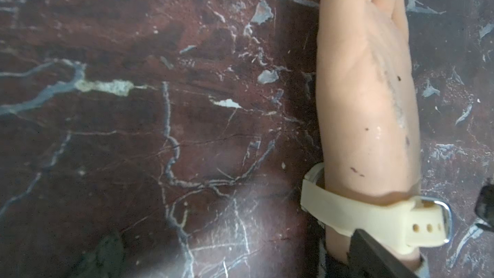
> How far should the hand move laterally to line up with the strap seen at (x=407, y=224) in millimeters?
Right 70 mm.
> So how far away from us is the strap in this picture in millimeters?
Approx. 93 mm.
> Homework: in the wrist camera image, how far above or below the gripper axis is the strap in millimeters?
Up 7 mm.
